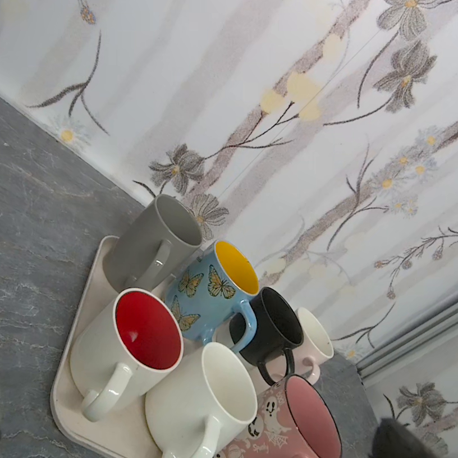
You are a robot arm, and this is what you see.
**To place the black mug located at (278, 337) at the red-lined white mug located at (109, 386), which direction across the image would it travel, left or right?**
left

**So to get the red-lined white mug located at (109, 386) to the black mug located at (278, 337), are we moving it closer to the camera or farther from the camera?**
farther

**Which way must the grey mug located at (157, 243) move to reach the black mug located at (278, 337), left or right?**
right

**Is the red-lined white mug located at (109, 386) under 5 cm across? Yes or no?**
no

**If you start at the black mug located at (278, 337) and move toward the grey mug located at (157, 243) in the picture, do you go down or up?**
up

